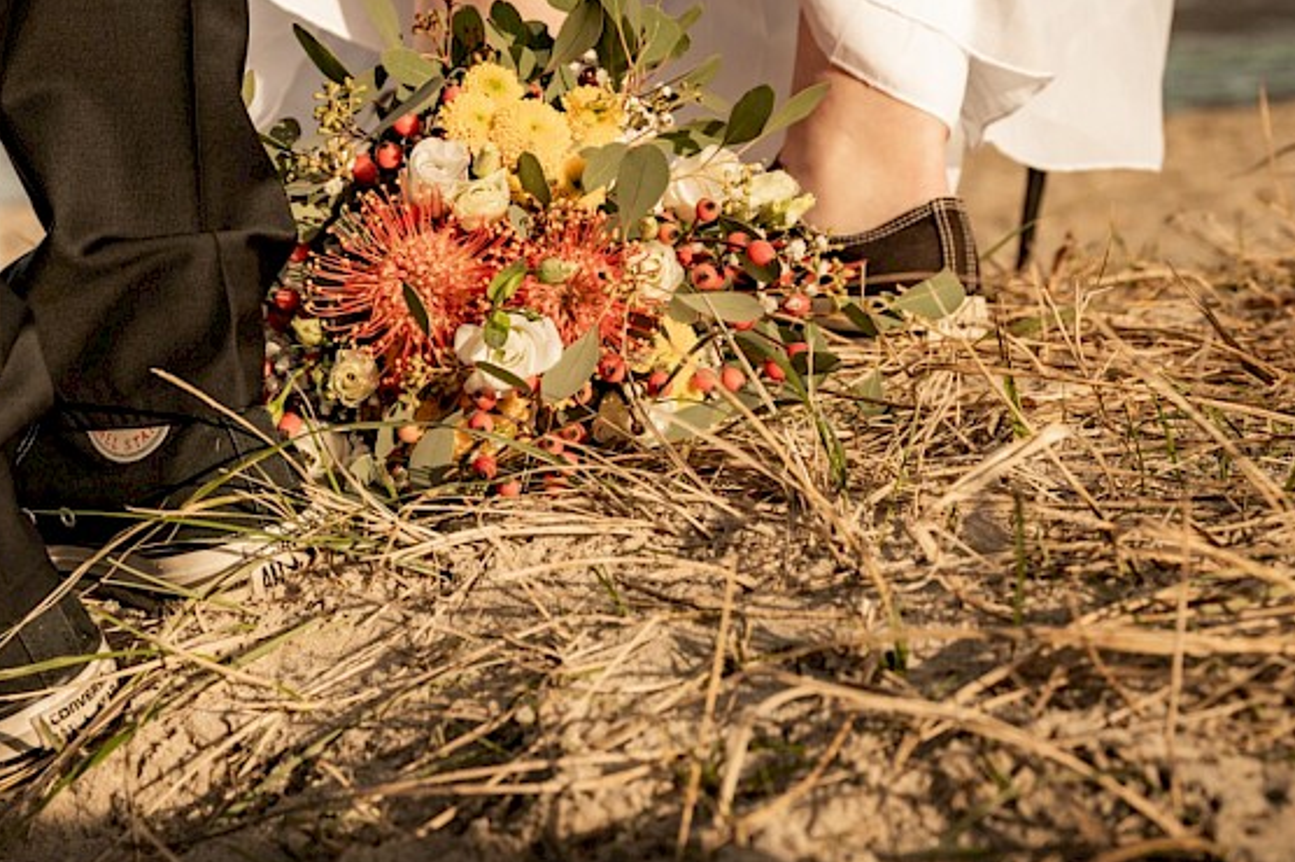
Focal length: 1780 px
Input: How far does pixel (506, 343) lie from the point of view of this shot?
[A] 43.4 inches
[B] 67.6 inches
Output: A
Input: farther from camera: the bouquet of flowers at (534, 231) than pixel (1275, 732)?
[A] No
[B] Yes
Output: B
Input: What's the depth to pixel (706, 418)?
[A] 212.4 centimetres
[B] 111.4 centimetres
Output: B
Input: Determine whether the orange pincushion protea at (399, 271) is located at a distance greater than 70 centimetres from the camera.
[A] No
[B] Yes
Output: B
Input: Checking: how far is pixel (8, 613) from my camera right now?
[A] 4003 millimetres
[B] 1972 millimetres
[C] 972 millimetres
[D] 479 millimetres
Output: C
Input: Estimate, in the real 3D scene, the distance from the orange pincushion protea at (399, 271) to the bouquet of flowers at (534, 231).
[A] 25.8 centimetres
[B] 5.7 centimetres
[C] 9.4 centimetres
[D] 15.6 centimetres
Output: C
